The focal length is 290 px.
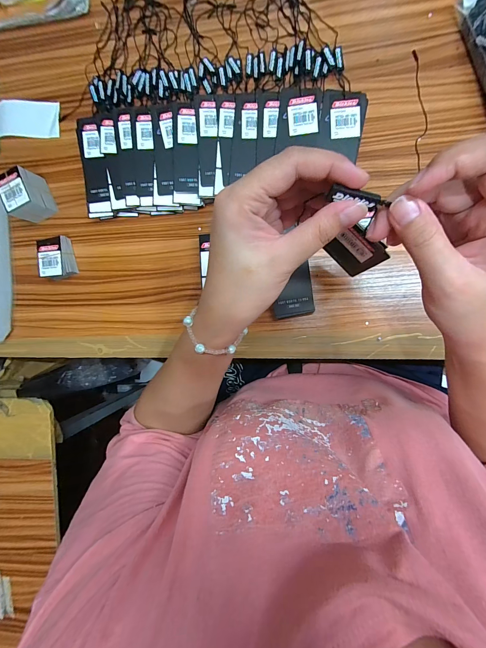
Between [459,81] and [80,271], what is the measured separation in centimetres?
53.7

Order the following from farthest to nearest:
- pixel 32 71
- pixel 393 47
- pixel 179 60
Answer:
pixel 32 71, pixel 179 60, pixel 393 47

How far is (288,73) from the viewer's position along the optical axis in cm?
36.9

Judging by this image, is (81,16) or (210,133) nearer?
(210,133)

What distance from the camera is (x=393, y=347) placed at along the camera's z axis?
1.162 feet

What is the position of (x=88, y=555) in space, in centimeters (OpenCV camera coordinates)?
(-10.1, 15.3, 18.9)

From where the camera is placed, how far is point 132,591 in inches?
6.15

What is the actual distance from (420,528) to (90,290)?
0.448 metres

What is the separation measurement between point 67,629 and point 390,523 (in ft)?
0.598

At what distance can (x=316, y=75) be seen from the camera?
0.364 meters

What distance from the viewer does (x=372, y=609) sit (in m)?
0.131

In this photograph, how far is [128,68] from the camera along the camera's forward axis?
40.6cm

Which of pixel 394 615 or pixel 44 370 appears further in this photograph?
pixel 44 370

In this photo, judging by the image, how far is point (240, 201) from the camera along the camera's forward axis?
0.155 metres

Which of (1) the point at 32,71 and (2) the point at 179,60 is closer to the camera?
(2) the point at 179,60

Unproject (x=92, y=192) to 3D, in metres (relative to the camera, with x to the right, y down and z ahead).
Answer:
(-0.201, -0.175, 0.398)

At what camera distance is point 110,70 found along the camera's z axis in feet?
1.348

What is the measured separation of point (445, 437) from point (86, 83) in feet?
1.977

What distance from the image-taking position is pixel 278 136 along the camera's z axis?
0.359 m

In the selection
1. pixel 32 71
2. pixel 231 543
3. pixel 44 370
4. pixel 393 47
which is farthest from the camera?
pixel 44 370

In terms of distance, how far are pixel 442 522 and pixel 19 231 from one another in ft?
1.918

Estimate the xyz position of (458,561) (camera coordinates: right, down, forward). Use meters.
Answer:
(0.120, 0.132, 0.156)

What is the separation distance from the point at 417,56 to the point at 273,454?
472 millimetres
